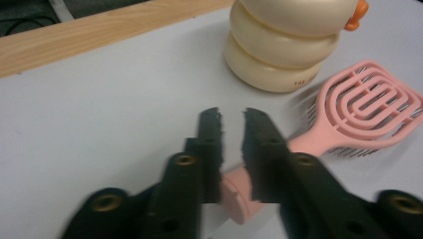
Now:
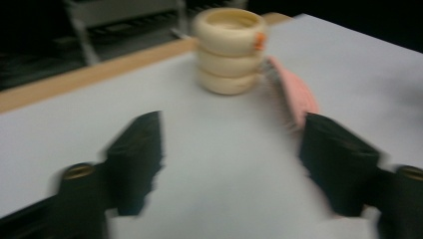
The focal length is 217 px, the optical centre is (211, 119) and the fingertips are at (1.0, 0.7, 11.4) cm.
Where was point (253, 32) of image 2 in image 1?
[357, 0]
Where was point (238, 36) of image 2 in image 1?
[329, 1]
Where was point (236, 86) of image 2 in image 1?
[294, 82]
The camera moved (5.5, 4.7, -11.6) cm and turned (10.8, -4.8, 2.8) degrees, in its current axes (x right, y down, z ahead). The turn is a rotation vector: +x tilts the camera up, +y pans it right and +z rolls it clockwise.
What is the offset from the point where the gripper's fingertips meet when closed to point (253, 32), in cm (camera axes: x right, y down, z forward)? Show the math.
Match in image 1: (357, 0)
Lens distortion: small
With the camera's turn undone = (357, 0) rotated by (-10.8, 4.8, -2.8) degrees = (366, 37)
Shift in x = 366 - 253 = 113 px
Pixels from centre = 366 - 211 = 155 px
Depth = (focal length * move right - pixels from centre * move ahead) / shift = (217 * 5.5 - 155 * (-11.6)) / 113 = (1193.5 - (-1798)) / 113 = 2991.5 / 113 = 26.5 cm
Right of the camera ≈ 5.2 cm
Down from the camera ≈ -10.8 cm
Offset = (right, down, depth) - fingertips = (5.2, -10.8, 26.5) - (1.0, 0.7, 11.4) = (4.2, -11.5, 15.1) cm
Between the fingers? no
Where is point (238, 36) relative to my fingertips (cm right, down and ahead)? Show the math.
Match in image 1: (329, 1)
Lens distortion: small
With the camera's turn undone = (329, 1) rotated by (-10.8, 4.8, -2.8) degrees = (338, 40)
Shift in x = 338 - 238 = 100 px
Pixels from centre = 338 - 211 = 127 px
Depth = (focal length * move right - pixels from centre * move ahead) / shift = (217 * 5.5 - 127 * (-11.6)) / 100 = (1193.5 - (-1473.2)) / 100 = 2666.7 / 100 = 26.7 cm
Right of the camera ≈ 3.4 cm
Down from the camera ≈ -10.3 cm
Offset = (right, down, depth) - fingertips = (3.4, -10.3, 26.7) - (1.0, 0.7, 11.4) = (2.4, -11.0, 15.3) cm
Between the fingers? no
